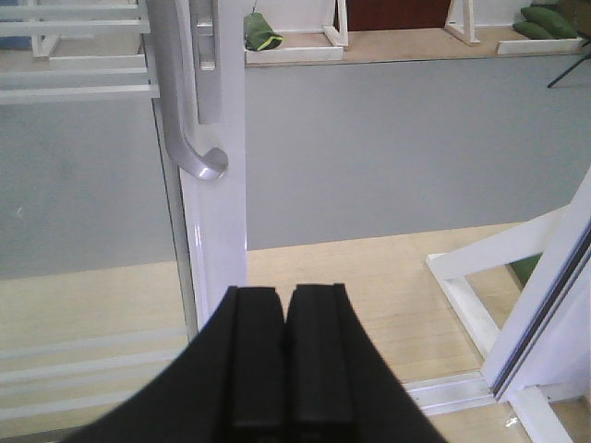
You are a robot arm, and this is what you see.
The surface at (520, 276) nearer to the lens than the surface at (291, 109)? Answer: yes
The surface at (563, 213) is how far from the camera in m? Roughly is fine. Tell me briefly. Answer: The camera sees the surface at (563, 213) at a depth of 0.9 m.
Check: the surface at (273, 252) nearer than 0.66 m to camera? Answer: no
